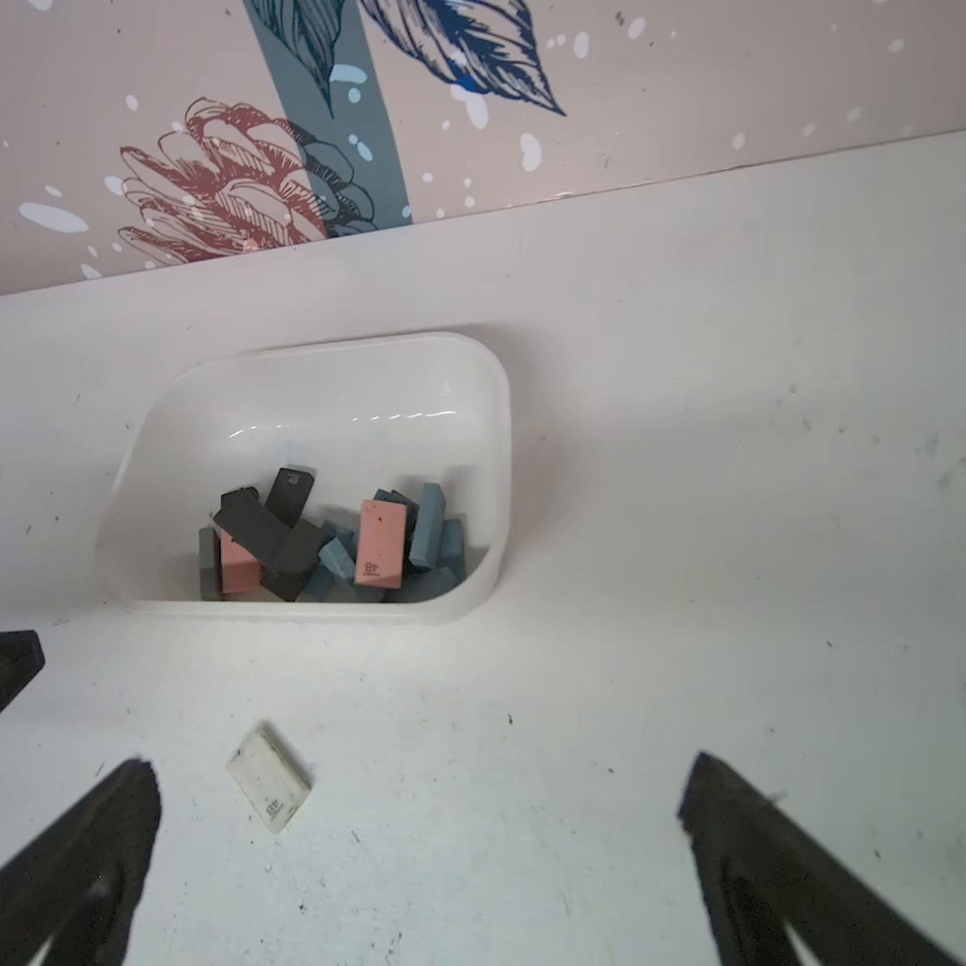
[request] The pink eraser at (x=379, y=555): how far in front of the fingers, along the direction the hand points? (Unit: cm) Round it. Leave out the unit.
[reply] 19
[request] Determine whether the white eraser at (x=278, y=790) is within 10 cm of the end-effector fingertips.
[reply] no
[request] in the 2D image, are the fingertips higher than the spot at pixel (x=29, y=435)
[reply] no
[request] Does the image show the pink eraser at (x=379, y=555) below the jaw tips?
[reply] no
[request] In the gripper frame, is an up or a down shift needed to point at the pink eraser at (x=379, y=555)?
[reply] down
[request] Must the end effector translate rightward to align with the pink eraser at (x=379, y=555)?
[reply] no
